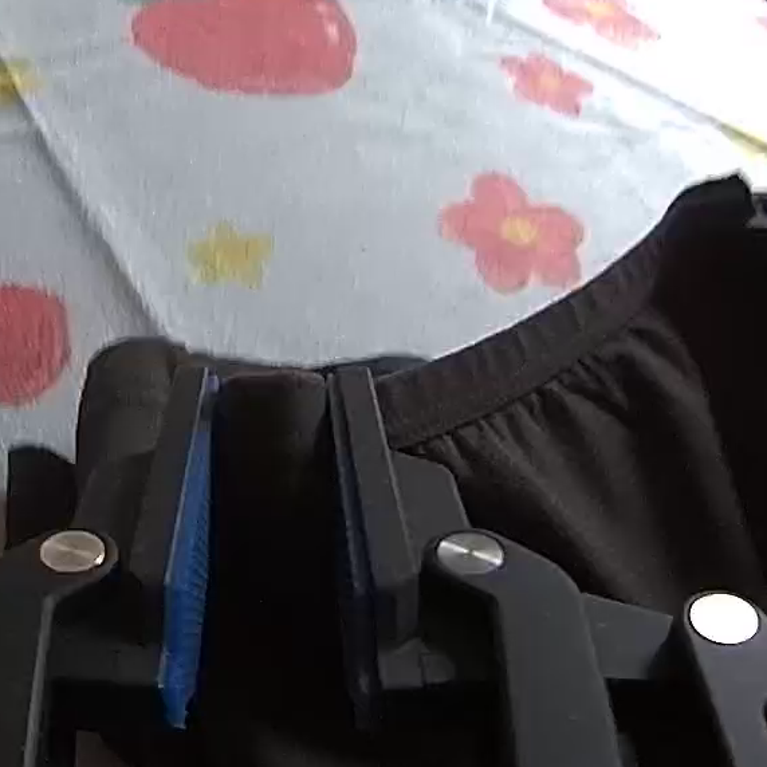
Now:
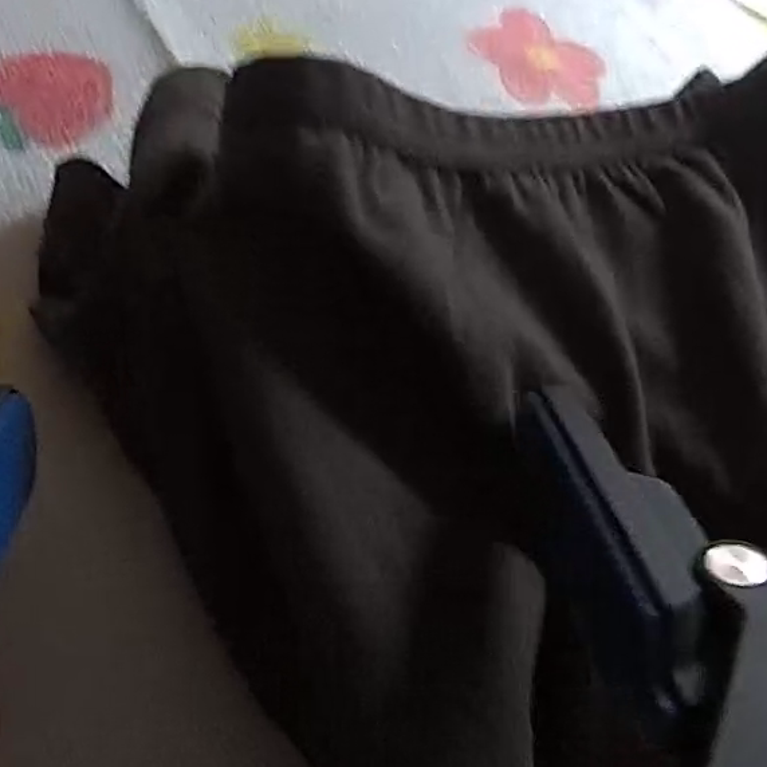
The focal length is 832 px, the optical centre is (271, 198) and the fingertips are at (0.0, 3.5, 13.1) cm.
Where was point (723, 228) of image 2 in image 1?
[683, 413]
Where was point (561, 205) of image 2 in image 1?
[516, 446]
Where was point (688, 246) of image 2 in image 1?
[658, 444]
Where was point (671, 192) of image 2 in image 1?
[631, 381]
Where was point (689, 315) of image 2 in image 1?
[679, 533]
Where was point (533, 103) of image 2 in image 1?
[511, 292]
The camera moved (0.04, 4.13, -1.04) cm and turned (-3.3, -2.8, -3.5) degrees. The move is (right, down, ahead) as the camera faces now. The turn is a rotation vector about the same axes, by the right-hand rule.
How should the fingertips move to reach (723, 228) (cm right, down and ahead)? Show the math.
In image 1: (683, 413)
Lens distortion: too large to triangulate
Depth ≈ 15.2 cm
Right of the camera ≈ 9.2 cm
Down from the camera ≈ 0.6 cm
From the fingertips = (right, down, depth) - fingertips = (9.2, 0.6, 15.2) - (0.0, 3.5, 13.1) = (9.2, -2.9, 2.1) cm
Would closing now pinch that exact spot? no
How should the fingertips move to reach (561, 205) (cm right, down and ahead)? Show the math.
In image 1: (516, 446)
Lens distortion: too large to triangulate
Depth ≈ 14.6 cm
Right of the camera ≈ 5.3 cm
Down from the camera ≈ 0.1 cm
From the fingertips = (right, down, depth) - fingertips = (5.3, 0.1, 14.6) - (0.0, 3.5, 13.1) = (5.3, -3.4, 1.5) cm
Would closing now pinch that exact spot? no
